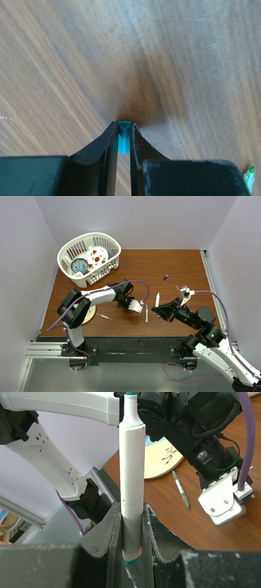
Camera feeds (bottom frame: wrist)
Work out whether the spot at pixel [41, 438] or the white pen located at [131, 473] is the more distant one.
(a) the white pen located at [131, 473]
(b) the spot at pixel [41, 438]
(b)

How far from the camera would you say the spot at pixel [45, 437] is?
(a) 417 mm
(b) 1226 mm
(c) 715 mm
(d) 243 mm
(a)

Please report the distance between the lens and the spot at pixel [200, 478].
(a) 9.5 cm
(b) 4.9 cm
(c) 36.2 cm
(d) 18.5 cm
(c)

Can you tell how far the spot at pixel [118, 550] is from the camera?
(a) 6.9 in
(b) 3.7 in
(b)

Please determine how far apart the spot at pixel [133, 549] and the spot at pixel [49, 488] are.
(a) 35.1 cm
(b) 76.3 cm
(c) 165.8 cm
(b)

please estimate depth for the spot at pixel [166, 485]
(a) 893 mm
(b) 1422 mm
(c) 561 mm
(c)

